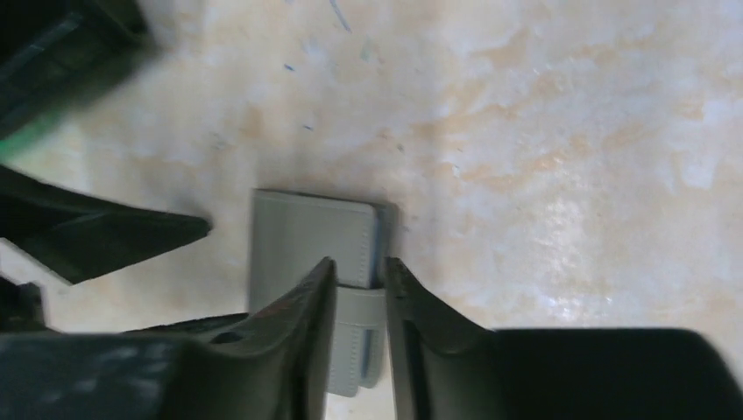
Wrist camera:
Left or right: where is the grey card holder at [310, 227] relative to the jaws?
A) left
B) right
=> A
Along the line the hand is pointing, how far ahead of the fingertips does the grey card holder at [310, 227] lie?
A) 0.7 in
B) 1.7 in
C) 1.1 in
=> B
